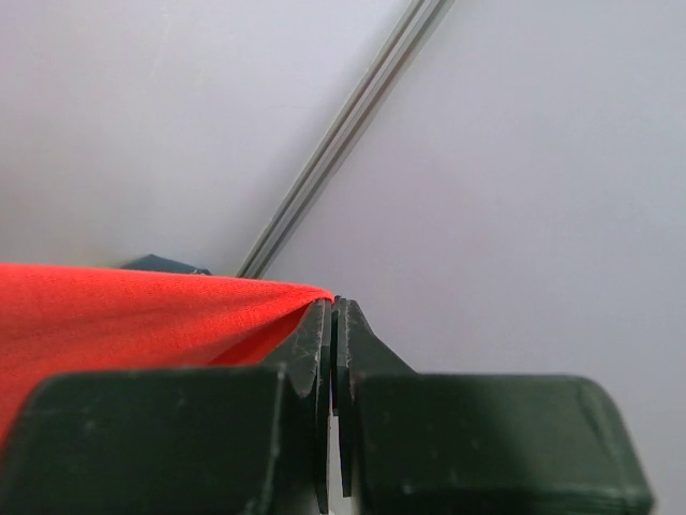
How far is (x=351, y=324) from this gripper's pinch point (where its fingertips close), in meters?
0.039

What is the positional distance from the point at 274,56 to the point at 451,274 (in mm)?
324

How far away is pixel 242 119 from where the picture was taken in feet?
1.751

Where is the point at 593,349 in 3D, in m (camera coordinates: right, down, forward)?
(0.202, 0.075, 0.338)

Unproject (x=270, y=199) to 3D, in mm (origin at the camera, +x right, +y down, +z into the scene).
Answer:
(-115, -90, 653)

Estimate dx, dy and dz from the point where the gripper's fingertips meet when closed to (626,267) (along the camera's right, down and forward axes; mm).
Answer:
(225, -10, 178)

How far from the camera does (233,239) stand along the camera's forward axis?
2.273 ft

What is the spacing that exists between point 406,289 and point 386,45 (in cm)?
31.1

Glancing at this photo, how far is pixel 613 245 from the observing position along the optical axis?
0.336m

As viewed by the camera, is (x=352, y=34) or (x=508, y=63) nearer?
(x=508, y=63)

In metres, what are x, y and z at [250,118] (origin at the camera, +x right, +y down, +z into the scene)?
(-0.121, -0.177, 0.536)

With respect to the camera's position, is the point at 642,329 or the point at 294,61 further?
the point at 294,61

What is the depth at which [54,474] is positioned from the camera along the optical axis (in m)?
0.030

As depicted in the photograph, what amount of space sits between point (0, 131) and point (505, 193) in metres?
0.524

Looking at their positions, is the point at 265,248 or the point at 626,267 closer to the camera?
the point at 626,267

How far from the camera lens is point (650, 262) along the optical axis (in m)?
0.317

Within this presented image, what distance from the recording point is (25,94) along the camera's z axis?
42.0cm

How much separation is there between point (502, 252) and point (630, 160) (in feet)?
0.421

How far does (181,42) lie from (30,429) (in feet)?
1.635

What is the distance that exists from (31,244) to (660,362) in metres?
0.701

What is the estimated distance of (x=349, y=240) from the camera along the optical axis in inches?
22.23

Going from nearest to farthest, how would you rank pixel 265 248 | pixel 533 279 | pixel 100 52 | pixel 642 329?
pixel 642 329 → pixel 533 279 → pixel 100 52 → pixel 265 248

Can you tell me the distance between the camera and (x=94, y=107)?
0.454m

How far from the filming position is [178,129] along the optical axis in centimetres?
51.0

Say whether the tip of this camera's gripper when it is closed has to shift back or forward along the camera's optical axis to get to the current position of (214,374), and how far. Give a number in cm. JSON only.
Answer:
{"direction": "back", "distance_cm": 11.5}

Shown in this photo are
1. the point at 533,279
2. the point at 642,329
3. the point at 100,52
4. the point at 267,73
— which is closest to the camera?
the point at 642,329

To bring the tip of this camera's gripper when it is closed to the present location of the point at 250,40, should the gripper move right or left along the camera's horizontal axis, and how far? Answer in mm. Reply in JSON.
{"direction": "left", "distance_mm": 103}
